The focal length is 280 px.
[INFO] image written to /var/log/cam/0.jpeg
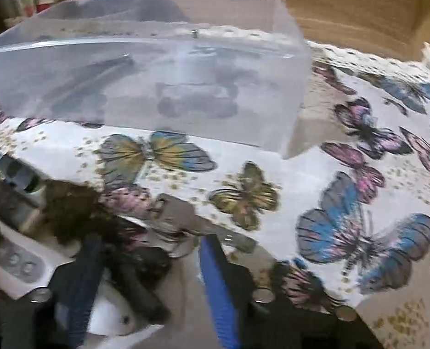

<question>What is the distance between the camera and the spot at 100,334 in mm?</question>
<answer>99</answer>
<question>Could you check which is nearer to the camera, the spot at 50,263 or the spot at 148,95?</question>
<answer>spot at 50,263</answer>
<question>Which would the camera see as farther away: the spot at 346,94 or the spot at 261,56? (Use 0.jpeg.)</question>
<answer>spot at 346,94</answer>
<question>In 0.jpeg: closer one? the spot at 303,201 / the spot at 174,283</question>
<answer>spot at 174,283</answer>
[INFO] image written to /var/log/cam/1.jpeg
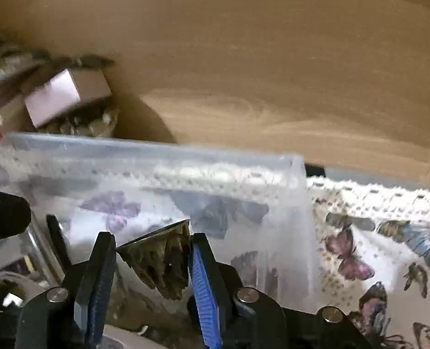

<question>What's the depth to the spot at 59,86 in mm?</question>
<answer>239</answer>
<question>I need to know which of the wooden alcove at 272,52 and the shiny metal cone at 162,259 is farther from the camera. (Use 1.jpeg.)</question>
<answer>wooden alcove</answer>
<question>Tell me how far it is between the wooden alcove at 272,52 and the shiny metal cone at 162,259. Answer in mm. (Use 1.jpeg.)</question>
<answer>232</answer>
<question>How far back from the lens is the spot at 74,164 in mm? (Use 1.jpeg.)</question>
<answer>257</answer>
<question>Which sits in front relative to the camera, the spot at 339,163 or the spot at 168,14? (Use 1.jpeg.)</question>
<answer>spot at 168,14</answer>
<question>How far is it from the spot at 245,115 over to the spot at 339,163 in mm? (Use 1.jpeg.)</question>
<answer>133</answer>
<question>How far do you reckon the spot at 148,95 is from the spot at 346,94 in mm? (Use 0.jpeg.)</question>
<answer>200</answer>
